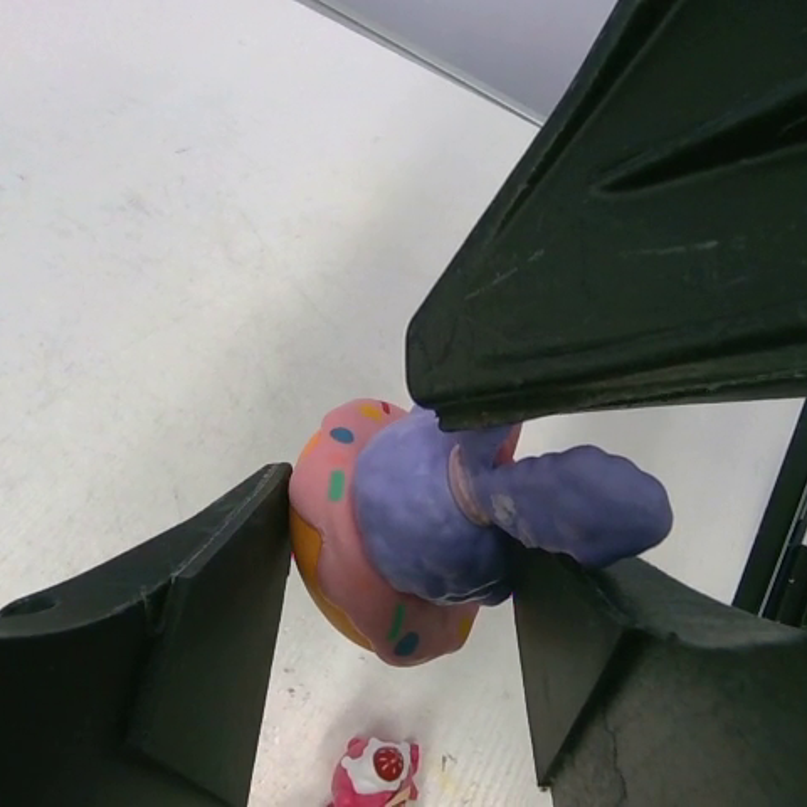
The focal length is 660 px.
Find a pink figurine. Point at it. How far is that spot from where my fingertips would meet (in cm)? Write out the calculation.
Where the fingertips would meet: pixel (399, 487), depth: about 14.9 cm
Pink figurine: pixel (375, 772), depth: about 27.1 cm
Forward = object depth - fingertip depth = 27.1 - 14.9 = 12.2 cm
Right of the fingertips: about -1.4 cm
Down from the fingertips: about 13.2 cm
Distance = sqrt(forward^2 + right^2 + down^2) = sqrt(12.2^2 + (-1.4)^2 + 13.2^2) = 18.0 cm
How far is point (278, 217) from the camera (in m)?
0.450
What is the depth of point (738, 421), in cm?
42.8
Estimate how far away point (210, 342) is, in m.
0.405
